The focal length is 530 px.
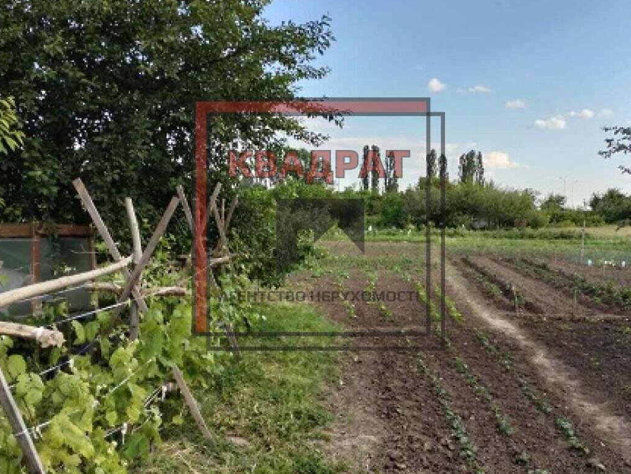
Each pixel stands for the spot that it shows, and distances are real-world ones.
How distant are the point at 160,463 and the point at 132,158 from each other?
10.00ft

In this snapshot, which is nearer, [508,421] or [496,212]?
[508,421]

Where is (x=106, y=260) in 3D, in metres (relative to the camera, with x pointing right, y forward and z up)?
(-2.29, 5.83, -0.25)

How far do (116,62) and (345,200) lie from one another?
7059mm

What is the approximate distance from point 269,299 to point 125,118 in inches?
183

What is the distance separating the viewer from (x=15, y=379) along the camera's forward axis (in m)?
2.70

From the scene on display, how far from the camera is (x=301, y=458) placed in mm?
3756

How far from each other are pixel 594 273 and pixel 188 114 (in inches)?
494

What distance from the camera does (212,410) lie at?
14.7 feet

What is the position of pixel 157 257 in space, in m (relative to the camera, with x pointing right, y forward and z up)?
(-1.48, 4.97, -0.19)

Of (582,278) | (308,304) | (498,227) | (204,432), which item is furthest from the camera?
(498,227)

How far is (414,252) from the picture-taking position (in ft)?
67.5

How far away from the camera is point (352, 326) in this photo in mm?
8285

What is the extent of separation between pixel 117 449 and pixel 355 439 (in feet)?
6.01

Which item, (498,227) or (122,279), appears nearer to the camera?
(122,279)

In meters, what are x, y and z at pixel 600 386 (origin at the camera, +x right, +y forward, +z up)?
(3.07, 5.76, -1.60)

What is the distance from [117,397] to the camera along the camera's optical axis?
297 cm

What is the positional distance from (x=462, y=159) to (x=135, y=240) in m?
46.9

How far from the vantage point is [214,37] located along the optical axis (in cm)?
555

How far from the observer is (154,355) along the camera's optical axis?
3.34 metres

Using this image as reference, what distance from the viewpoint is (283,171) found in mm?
7450

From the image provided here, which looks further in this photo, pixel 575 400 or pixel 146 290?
pixel 575 400

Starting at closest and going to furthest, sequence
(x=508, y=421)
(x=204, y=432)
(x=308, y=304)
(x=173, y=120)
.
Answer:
1. (x=204, y=432)
2. (x=508, y=421)
3. (x=173, y=120)
4. (x=308, y=304)
